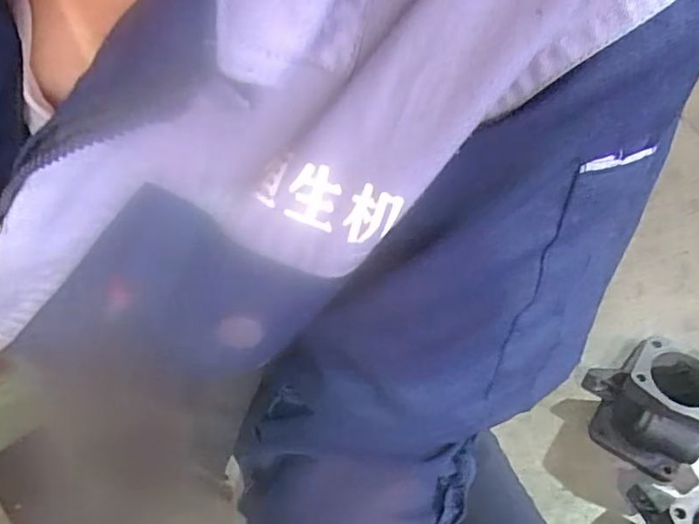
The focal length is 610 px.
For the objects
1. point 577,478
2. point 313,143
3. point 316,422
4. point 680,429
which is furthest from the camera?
point 577,478

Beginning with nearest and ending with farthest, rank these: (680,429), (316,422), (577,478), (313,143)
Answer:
(313,143) → (316,422) → (680,429) → (577,478)

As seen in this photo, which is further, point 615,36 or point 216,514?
point 216,514

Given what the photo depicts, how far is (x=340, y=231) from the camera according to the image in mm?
180

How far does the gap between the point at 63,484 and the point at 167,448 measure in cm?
10.7

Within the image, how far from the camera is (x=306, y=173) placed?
7.01 inches

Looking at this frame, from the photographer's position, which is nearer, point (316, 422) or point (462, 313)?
point (462, 313)

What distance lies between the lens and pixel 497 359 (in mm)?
248

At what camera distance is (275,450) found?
311 mm

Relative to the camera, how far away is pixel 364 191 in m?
0.171

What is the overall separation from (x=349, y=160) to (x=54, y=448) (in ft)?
1.936

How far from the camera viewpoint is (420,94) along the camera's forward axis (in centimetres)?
15.5

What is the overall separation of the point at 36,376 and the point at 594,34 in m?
0.652

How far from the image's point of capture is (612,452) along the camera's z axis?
2.423 feet

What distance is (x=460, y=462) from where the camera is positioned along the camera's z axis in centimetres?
29.2

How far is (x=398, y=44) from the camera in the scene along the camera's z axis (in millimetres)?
154

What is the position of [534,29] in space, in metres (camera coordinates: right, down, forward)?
(0.043, -0.054, 0.139)

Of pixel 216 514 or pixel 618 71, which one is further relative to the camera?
pixel 216 514

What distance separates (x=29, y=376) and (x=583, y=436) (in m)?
0.649

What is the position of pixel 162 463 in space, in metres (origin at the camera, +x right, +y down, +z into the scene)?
(-0.207, 0.224, 0.685)

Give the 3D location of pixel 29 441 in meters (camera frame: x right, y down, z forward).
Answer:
(-0.320, 0.180, 0.625)

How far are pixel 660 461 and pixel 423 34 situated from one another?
2.418 feet

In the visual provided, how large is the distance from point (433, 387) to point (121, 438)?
0.522 metres
